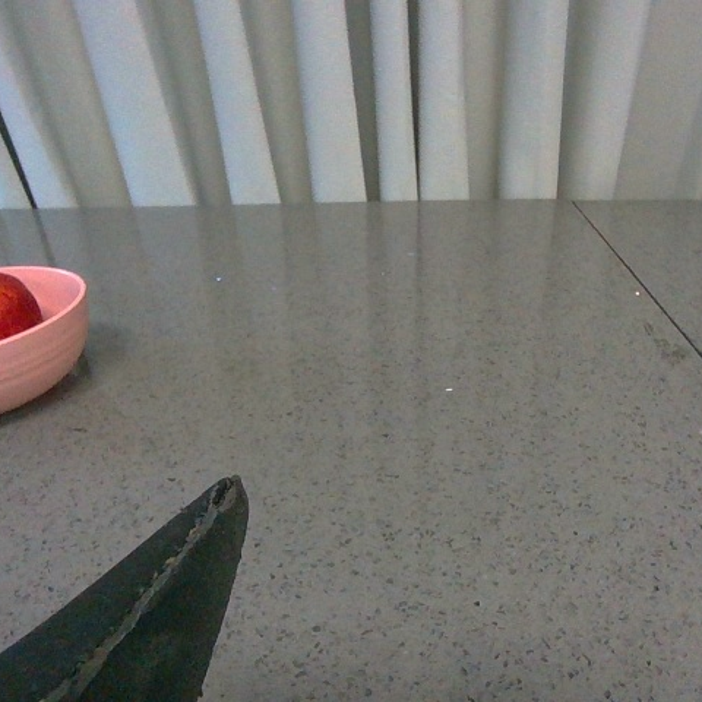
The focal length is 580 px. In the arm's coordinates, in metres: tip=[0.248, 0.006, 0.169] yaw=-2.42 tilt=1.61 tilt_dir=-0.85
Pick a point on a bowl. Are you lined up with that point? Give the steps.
Bowl: pixel (15, 367)
Spot straight below the gripper: below the picture
Offset right in the picture: about -0.219 m
Offset up in the picture: about 0.184 m
Picture right, in the arm's axes = (cos(yaw), sin(yaw)) = (cos(-2.42), sin(-2.42)) = (-0.751, -0.661)
Picture up, in the arm's axes = (-sin(yaw), cos(yaw)) = (0.661, -0.751)
Move = offset right * picture right + offset up * picture up = -0.219 * (-0.751, -0.661) + 0.184 * (0.661, -0.751) = (0.286, 0.007) m
Goal = tip + move = (0.248, 0.006) + (0.286, 0.007) = (0.534, 0.013) m
Length of the move = sqrt(0.286^2 + 0.007^2) = 0.286 m
Lined up (within 0.02 m)? 0.286 >= 0.02, so no
